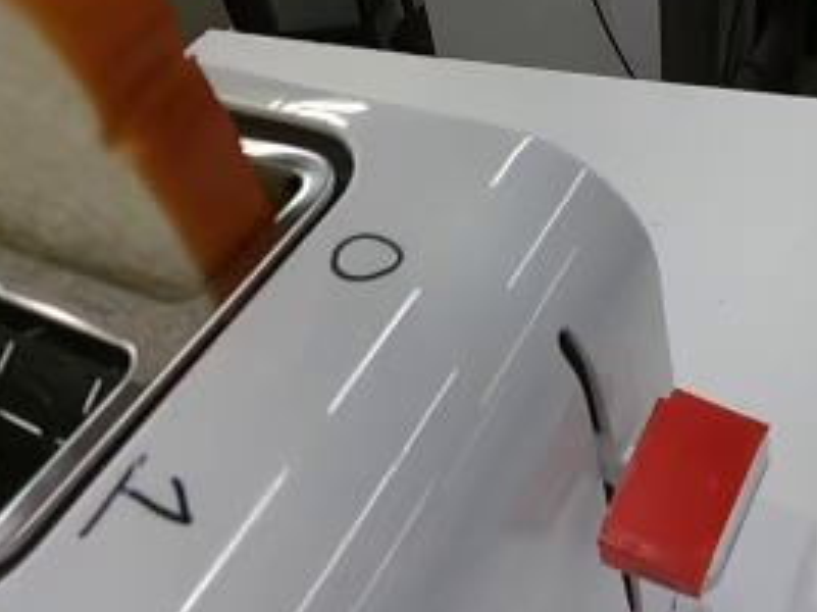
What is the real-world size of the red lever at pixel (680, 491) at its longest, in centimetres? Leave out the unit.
3.4
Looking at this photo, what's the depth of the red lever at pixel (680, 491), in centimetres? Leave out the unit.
16.1
